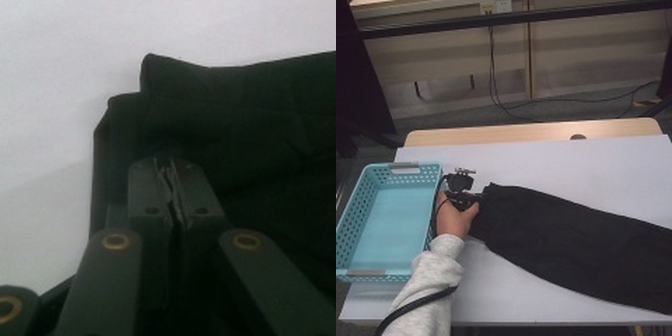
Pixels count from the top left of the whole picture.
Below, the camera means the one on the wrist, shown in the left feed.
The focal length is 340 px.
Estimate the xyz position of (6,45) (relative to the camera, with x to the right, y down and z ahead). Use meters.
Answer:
(-0.060, -0.046, 0.121)

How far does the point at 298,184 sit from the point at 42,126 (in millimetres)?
87

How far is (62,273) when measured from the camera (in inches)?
3.83

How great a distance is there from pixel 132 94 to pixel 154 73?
0.011 metres

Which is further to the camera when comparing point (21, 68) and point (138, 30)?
point (138, 30)

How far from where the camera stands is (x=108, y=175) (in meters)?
0.098

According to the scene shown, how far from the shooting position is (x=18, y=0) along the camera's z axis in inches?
5.14

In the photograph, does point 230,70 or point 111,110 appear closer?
point 111,110

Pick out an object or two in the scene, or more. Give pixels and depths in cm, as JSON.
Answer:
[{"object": "cloth", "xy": [306, 135], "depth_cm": 12.7}]

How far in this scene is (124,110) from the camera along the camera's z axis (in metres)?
0.101

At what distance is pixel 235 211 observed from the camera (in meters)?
0.104

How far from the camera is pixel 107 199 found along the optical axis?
99 mm

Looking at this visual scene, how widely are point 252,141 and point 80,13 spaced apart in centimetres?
8.7

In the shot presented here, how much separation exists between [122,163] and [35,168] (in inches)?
1.21

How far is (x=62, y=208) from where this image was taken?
0.343 ft

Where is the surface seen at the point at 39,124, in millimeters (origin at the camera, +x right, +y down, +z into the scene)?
(-44, -15, 113)

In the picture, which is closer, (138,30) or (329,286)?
(329,286)

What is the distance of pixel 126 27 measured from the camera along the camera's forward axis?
141 millimetres
